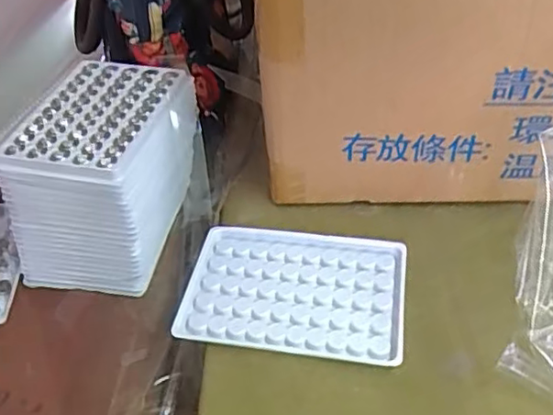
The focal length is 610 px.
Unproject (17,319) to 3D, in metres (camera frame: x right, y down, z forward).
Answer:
(-0.184, 0.079, 0.434)

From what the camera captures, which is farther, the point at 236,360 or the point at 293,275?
the point at 293,275

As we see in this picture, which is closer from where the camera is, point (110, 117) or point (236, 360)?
point (236, 360)

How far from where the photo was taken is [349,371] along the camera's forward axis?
0.334m

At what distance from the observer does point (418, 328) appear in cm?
35.4

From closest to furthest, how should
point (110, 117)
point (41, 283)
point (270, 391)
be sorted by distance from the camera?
point (270, 391) < point (110, 117) < point (41, 283)

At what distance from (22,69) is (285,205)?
36.2 centimetres

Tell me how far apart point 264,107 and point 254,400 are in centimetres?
17.6

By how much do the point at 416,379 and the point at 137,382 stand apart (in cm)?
17.1

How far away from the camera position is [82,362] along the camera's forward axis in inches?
15.82

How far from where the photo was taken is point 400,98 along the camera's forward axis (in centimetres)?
36.9

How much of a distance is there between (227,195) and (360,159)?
0.103 metres

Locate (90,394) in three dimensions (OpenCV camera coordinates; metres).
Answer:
(-0.116, 0.116, 0.381)

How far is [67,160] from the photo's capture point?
368mm

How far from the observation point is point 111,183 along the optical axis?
36.1 cm

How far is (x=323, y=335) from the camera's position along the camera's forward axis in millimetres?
350

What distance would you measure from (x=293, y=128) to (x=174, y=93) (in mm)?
95

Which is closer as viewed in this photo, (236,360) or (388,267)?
(236,360)

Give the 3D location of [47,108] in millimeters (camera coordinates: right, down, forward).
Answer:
(-156, -67, 413)

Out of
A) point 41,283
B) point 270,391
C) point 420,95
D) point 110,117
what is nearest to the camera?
point 270,391

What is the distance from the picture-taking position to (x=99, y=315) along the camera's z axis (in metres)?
0.432

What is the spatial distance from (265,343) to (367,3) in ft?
0.635

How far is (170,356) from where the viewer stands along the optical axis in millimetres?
391
